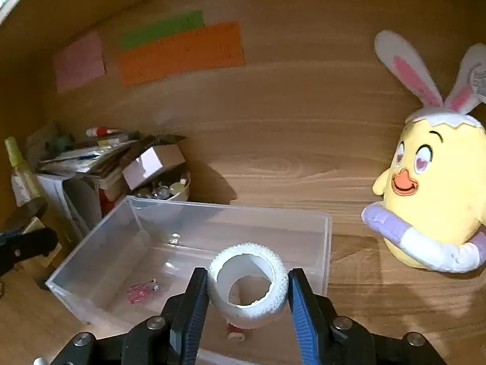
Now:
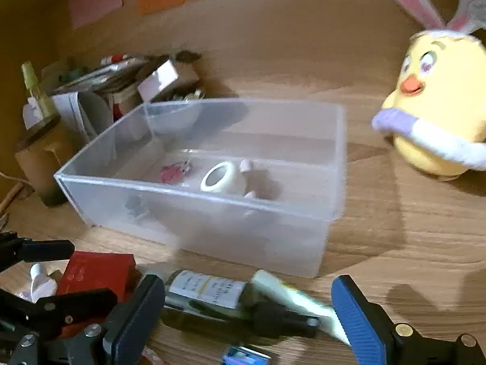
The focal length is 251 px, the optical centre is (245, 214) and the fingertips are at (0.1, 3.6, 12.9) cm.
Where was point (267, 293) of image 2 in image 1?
out of view
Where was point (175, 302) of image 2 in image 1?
out of view
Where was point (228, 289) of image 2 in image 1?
out of view
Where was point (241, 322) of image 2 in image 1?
out of view
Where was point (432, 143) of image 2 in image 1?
[421, 256]
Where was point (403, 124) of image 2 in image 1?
[393, 231]
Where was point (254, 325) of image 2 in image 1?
out of view
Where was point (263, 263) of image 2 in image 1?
out of view
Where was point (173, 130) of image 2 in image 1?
[160, 222]
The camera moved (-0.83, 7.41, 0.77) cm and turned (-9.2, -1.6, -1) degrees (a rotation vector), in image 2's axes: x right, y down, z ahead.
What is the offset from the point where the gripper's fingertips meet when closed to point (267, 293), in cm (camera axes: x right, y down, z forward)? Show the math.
In image 1: out of view, so can't triangulate
Depth by eye ~ 16.9 cm
Right of the camera ~ 1.5 cm
Down from the camera ~ 5.5 cm
From the fingertips = (right, down, depth) - fingertips = (1.5, 5.5, 16.9) - (0.1, 3.6, 12.9) = (1.4, 1.9, 4.0) cm
Between the fingers? no
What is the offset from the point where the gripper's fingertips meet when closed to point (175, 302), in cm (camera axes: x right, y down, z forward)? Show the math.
In image 1: out of view, so can't triangulate
Depth by eye ~ 14.1 cm
Right of the camera ~ -4.3 cm
Down from the camera ~ 5.3 cm
From the fingertips = (right, down, depth) - fingertips = (-4.3, 5.3, 14.1) - (0.1, 3.6, 12.9) = (-4.4, 1.7, 1.2) cm
Between the fingers? no
